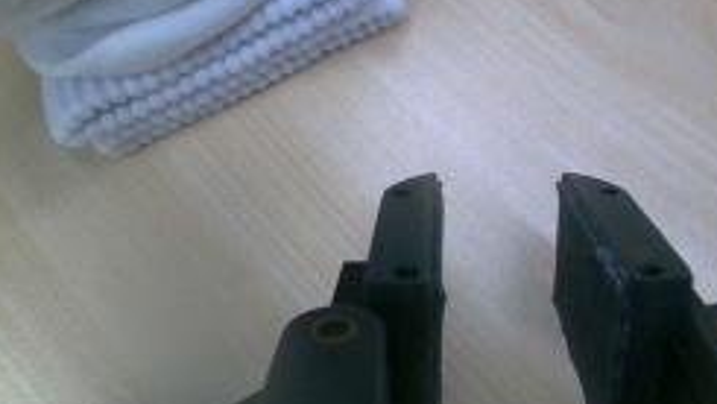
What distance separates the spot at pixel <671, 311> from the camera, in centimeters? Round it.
The depth is 6 centimeters.

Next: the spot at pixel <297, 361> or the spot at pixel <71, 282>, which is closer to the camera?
The spot at pixel <297, 361> is closer.

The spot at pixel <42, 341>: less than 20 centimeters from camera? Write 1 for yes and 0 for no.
1

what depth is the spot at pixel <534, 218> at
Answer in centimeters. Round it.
Roughly 13 centimeters from the viewpoint.

